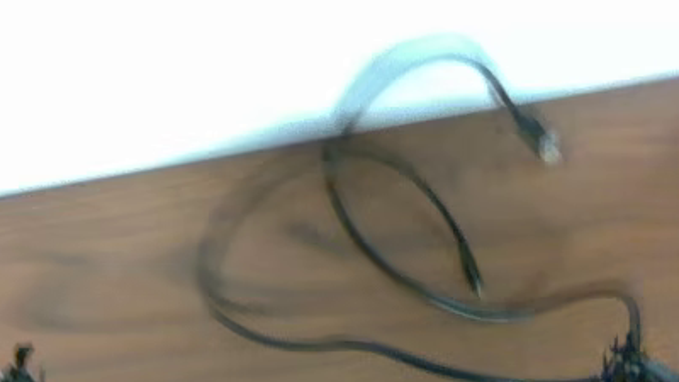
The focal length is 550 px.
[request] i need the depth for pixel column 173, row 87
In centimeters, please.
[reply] 33.0 centimetres
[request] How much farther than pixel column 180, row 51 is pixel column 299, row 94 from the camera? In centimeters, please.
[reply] 5.8 centimetres
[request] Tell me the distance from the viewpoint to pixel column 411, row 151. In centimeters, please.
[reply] 41.5 centimetres
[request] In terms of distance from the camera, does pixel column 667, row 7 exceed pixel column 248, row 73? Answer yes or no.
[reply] yes
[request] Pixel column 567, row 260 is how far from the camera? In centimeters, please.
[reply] 38.0 centimetres
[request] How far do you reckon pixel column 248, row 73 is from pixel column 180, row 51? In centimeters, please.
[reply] 4.5 centimetres
